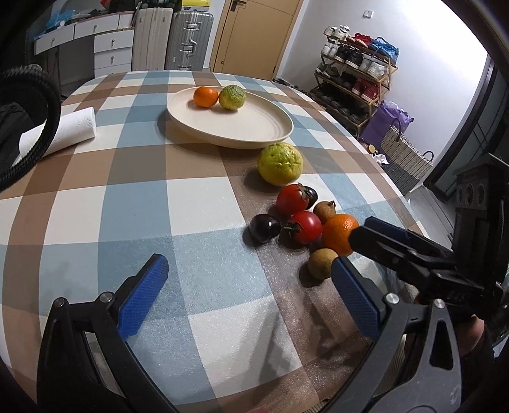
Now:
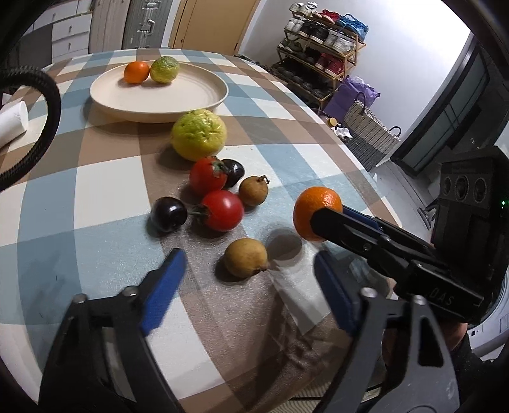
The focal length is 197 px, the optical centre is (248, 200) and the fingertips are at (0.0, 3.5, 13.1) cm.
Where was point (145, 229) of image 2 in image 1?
[242, 239]
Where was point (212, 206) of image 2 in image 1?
[301, 223]
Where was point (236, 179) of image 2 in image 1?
[312, 202]
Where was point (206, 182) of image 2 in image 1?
[294, 204]
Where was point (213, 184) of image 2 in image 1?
[300, 206]
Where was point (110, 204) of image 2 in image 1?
[207, 216]
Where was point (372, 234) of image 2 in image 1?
[400, 249]
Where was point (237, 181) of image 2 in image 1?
[313, 204]
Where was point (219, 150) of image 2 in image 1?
[297, 178]
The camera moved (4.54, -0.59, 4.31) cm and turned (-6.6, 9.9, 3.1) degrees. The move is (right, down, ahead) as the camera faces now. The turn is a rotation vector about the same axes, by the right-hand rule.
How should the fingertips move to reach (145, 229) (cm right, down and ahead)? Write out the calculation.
Same point in image 1: (242, 239)
Lens distortion: too large to triangulate
Depth by eye: about 13.9 cm
Right of the camera: about -8.1 cm
Down from the camera: about 2.3 cm
Offset = (right, down, depth) - fingertips = (-8.1, 2.3, 13.9) - (0.0, 3.5, 13.1) = (-8.1, -1.2, 0.8) cm
Would the fingertips close on that exact spot? no
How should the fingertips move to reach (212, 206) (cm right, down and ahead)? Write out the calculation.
Same point in image 1: (301, 223)
Lens distortion: small
Corrected for the turn = (301, 223) rotated by (6.6, -9.9, -3.1) degrees = (266, 198)
Parallax in x = 266 - 212 = 54 px
Pixels from centre = 266 - 248 = 18 px
Depth = (focal length * move right - pixels from centre * move ahead) / parallax = (197 * 4.54 - 18 * 4.31) / 54 = (894.38 - 77.58) / 54 = 816.8 / 54 = 15.1 cm
Right of the camera = (x - centre x) * depth / focal length = (212 - 248) * 15.1 / 197 = -2.8 cm
Down from the camera = (y - centre y) * depth / focal length = (206 - 200) * 15.1 / 197 = 0.5 cm
Offset = (right, down, depth) - fingertips = (-2.8, 0.5, 15.1) - (0.0, 3.5, 13.1) = (-2.8, -3.0, 2.0) cm
Would the fingertips close on that exact spot? no
